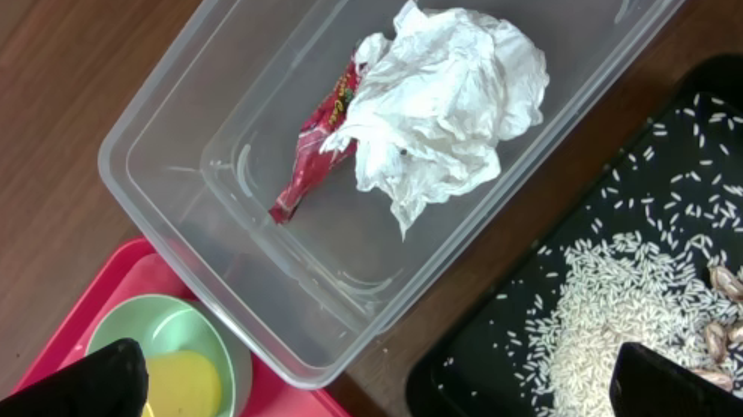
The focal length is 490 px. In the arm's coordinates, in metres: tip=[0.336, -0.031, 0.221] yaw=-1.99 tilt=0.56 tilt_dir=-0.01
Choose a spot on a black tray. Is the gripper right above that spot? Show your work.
Black tray: pixel (470, 410)
Where the gripper would land: (466, 267)
Offset right in the picture ≈ 0.002 m
Offset up in the picture ≈ -0.091 m
Picture right, in the arm's axes = (cos(yaw), sin(yaw)) = (cos(-1.99), sin(-1.99)) = (-0.407, -0.913)
Picture up, in the arm's axes = (-sin(yaw), cos(yaw)) = (0.913, -0.407)
Move = offset right × picture right + offset up × picture up = 0.002 × (-0.407, -0.913) + (-0.091) × (0.913, -0.407) = (-0.084, 0.035) m
Target = tip + move = (0.336, -0.031) + (-0.084, 0.035) = (0.252, 0.004) m
Length of the move = √((-0.084)² + 0.035²) = 0.091 m
Lined up (within 0.02 m)? 0.091 ≥ 0.02, so no
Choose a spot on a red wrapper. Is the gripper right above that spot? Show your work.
Red wrapper: pixel (314, 164)
Where the gripper would land: (466, 267)
Offset right in the picture ≈ -0.098 m
Offset up in the picture ≈ 0.068 m
Picture right, in the arm's axes = (cos(yaw), sin(yaw)) = (cos(-1.99), sin(-1.99)) = (-0.407, -0.913)
Picture up, in the arm's axes = (-sin(yaw), cos(yaw)) = (0.913, -0.407)
Move = offset right × picture right + offset up × picture up = -0.098 × (-0.407, -0.913) + 0.068 × (0.913, -0.407) = (0.102, 0.062) m
Target = tip + move = (0.336, -0.031) + (0.102, 0.062) = (0.438, 0.031) m
Length of the move = √(0.102² + 0.062²) = 0.119 m
Lined up (within 0.02 m)? 0.119 ≥ 0.02, so no
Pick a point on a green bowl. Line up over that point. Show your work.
Green bowl: pixel (158, 320)
Where the gripper would land: (466, 267)
Offset right in the picture ≈ -0.212 m
Offset up in the picture ≈ -0.041 m
Picture right, in the arm's axes = (cos(yaw), sin(yaw)) = (cos(-1.99), sin(-1.99)) = (-0.407, -0.913)
Picture up, in the arm's axes = (-sin(yaw), cos(yaw)) = (0.913, -0.407)
Move = offset right × picture right + offset up × picture up = -0.212 × (-0.407, -0.913) + (-0.041) × (0.913, -0.407) = (0.049, 0.210) m
Target = tip + move = (0.336, -0.031) + (0.049, 0.210) = (0.385, 0.179) m
Length of the move = √(0.049² + 0.210²) = 0.216 m
Lined up before moving (within 0.02 m)? 0.216 ≥ 0.02, so no
